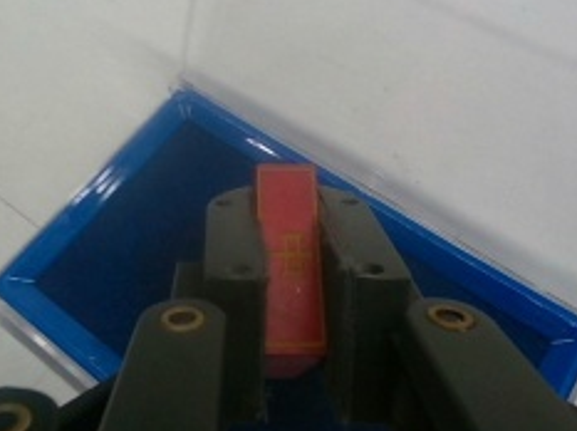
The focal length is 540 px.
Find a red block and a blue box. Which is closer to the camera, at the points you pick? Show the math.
Red block: at (293, 266), depth ~ 9.3 cm
Blue box: at (120, 236), depth ~ 14.9 cm
Comparison: 9.3 < 14.9
Closer: red block
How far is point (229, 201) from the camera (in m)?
0.106
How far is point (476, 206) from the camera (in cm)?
16.6
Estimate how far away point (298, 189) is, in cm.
9.9
